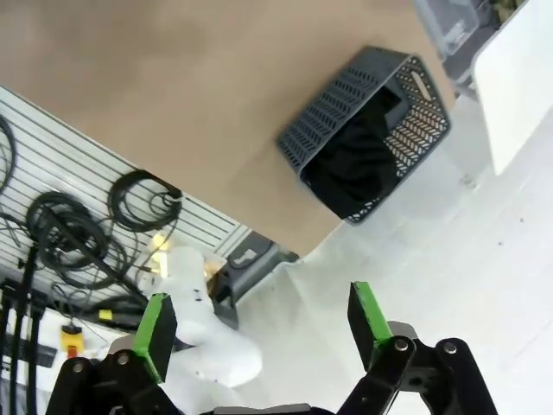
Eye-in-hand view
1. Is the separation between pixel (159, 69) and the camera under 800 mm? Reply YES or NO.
YES
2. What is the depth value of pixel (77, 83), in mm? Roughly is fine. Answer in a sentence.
Pixel (77, 83) sits about 386 mm away.
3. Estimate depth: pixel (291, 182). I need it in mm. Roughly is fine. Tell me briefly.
About 662 mm from the camera.
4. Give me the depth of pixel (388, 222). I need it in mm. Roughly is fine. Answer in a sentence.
I'd say 1808 mm.
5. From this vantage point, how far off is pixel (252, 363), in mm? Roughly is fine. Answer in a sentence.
That's 619 mm.
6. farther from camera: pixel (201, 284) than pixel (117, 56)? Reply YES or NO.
YES
